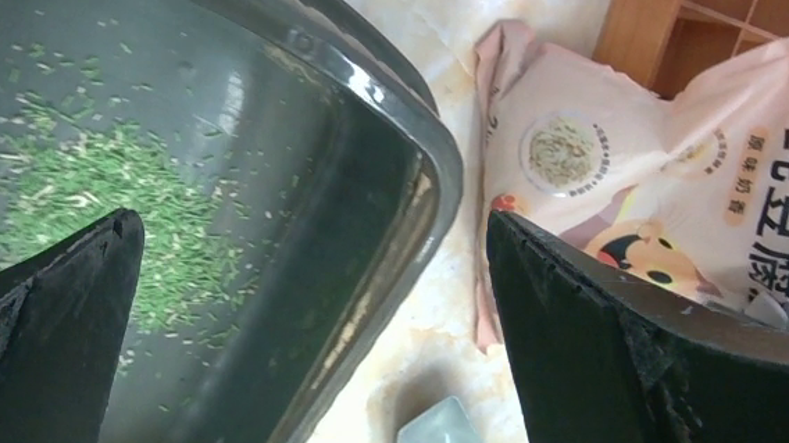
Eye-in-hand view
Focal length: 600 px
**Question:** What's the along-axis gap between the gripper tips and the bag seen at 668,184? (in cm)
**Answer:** I'd say 11.3 cm.

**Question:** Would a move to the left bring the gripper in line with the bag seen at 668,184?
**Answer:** no

